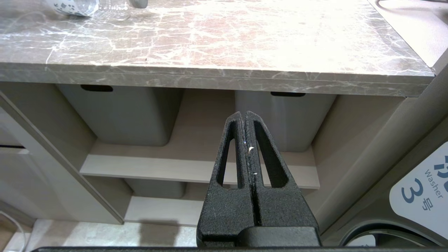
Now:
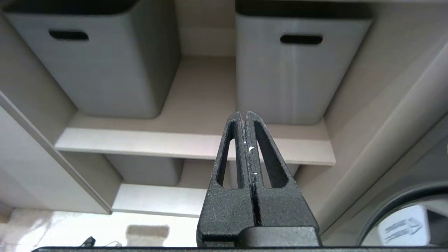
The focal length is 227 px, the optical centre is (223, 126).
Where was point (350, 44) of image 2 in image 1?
[328, 96]
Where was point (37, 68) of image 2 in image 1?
[67, 109]
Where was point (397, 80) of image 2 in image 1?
[361, 133]
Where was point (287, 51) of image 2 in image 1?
[277, 100]
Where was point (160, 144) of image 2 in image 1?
[170, 170]
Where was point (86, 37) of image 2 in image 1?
[111, 90]
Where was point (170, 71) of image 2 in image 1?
[177, 101]
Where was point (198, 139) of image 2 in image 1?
[202, 165]
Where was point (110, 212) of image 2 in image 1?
[122, 223]
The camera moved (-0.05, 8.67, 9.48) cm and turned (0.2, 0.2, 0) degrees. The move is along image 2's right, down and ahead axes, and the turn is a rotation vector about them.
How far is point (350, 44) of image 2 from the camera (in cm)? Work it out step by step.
Match in image 1: (328, 96)
Lens distortion: small
Corrected for the turn = (328, 96) rotated by (-0.2, -0.2, 0) degrees = (327, 97)
Shift in y = 97 - 44 = 53 px
Pixels from centre = 97 - 126 = -29 px
Depth = (focal length * move down - pixels from centre * move ahead) / shift = (227 * 8.67 - (-29) * 9.48) / 53 = (1968.09 - (-274.92)) / 53 = 2243.01 / 53 = 42.3 cm
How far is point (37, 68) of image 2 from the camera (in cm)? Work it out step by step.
Match in image 1: (67, 109)
Lens distortion: small
Corrected for the turn = (67, 109) rotated by (-0.2, -0.2, 0) degrees = (66, 110)
Shift in y = 110 - 68 = 42 px
Pixels from centre = 110 - 126 = -16 px
Depth = (focal length * move down - pixels from centre * move ahead) / shift = (227 * 8.67 - (-16) * 9.48) / 42 = (1968.09 - (-151.68)) / 42 = 2119.77 / 42 = 50.5 cm
